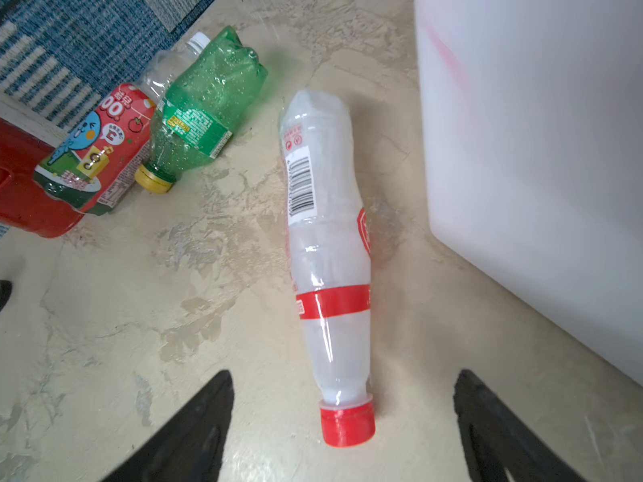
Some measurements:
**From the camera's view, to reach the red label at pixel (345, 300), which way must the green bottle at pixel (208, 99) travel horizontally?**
right

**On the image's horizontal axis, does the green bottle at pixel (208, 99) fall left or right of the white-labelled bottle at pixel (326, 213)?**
left

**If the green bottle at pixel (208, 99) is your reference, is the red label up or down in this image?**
down

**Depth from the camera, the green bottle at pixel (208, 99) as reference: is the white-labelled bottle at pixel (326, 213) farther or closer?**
closer

